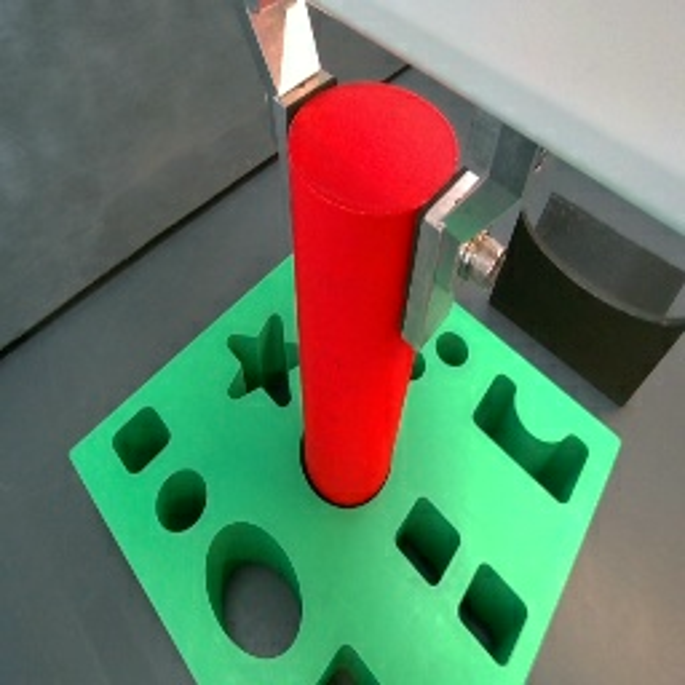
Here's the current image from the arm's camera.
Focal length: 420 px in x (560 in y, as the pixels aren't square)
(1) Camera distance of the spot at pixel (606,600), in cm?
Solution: 25.6 cm.
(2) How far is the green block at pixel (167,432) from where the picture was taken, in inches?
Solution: 10.5 in.
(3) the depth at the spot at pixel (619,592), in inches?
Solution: 10.2 in.
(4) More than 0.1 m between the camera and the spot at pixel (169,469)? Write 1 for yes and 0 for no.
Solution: 1
